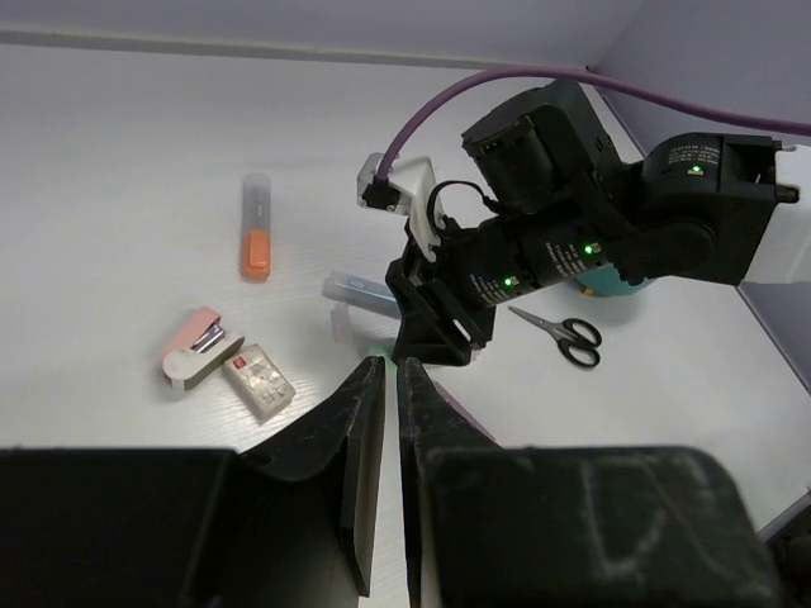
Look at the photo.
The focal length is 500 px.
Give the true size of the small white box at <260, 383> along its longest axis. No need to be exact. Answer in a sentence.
The length of the small white box at <260, 383> is about 6 cm.

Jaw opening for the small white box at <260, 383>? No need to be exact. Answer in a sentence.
Side to side, the width of the small white box at <260, 383> is about 3 cm.

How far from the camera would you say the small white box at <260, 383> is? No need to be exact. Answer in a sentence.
The small white box at <260, 383> lies at roughly 39 cm from the camera.

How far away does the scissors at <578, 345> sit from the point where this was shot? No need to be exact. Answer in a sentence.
The scissors at <578, 345> sits 55 cm from the camera.

